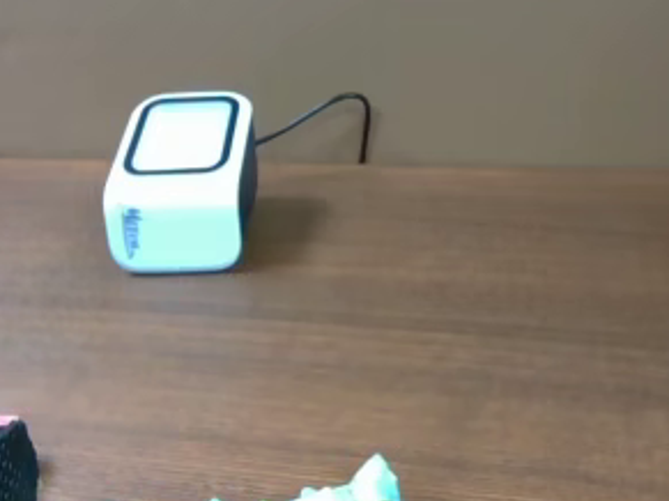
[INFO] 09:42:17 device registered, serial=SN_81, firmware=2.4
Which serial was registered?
The registered serial was SN_81.

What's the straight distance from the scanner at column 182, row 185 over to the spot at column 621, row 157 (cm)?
35.2

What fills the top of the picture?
A plain wall

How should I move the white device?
Gently, without tugging its cable

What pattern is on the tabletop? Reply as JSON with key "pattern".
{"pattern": "wood grain"}

